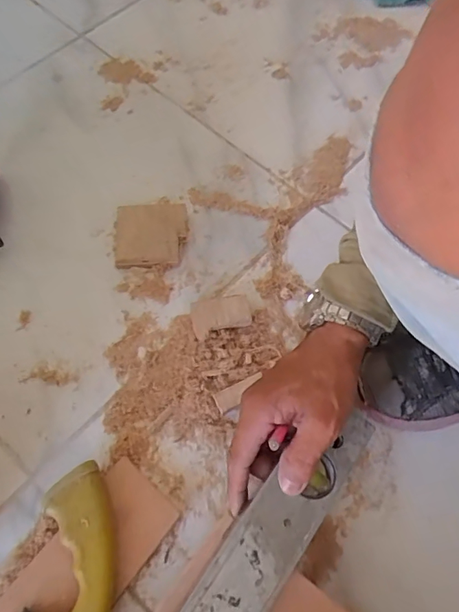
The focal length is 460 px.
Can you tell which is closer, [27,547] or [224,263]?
[27,547]

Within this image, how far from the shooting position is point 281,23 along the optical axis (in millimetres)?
665

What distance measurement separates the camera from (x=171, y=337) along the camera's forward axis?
46.9cm

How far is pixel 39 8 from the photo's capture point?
2.106 ft

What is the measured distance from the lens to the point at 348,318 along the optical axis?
352 millimetres

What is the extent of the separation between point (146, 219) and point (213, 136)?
0.518 feet

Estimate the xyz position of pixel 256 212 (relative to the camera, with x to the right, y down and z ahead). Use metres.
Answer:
(0.031, -0.108, 0.533)

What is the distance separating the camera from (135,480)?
399mm

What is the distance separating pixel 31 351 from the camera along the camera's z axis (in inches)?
18.07

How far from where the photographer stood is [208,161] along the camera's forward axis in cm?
56.3

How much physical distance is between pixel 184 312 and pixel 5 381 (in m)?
0.185

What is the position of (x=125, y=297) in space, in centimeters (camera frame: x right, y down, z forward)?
(-11.0, -0.9, 48.5)

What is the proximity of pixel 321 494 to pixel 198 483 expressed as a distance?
12.1 cm

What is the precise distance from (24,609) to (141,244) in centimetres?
33.5

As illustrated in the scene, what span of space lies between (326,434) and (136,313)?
24.2 cm

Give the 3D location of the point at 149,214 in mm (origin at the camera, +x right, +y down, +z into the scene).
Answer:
(-88, -101, 507)

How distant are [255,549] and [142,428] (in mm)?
155

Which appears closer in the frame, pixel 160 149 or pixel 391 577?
pixel 391 577

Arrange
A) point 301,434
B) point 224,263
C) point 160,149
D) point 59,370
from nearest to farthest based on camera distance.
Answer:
point 301,434, point 59,370, point 224,263, point 160,149

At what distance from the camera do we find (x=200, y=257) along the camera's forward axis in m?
0.508

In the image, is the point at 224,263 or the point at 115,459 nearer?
the point at 115,459

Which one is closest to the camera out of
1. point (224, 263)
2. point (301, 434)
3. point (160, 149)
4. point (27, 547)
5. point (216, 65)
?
point (301, 434)

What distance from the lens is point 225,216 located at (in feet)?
1.740
